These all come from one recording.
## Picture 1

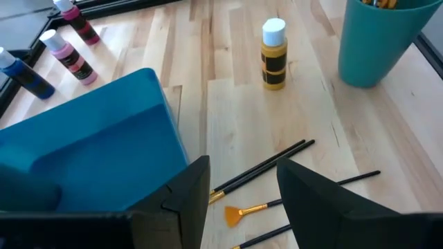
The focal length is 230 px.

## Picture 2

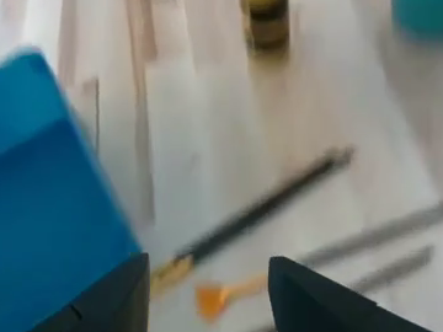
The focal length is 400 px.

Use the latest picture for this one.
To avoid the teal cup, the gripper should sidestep left.
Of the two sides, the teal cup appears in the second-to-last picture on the right.
